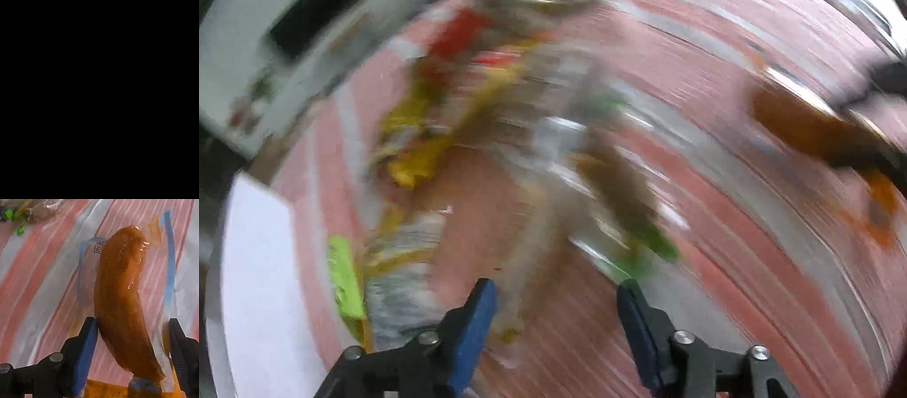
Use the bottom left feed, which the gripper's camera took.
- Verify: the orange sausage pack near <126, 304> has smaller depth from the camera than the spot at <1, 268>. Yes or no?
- yes
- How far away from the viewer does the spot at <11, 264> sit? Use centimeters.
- Depth: 15.0 cm.
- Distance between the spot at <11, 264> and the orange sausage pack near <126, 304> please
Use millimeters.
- It comes to 110 mm.
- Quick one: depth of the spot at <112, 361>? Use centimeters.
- It's about 10.7 cm away.
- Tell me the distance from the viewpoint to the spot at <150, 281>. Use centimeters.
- The spot at <150, 281> sits about 11.6 cm away.
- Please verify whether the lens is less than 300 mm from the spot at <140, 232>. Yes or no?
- yes
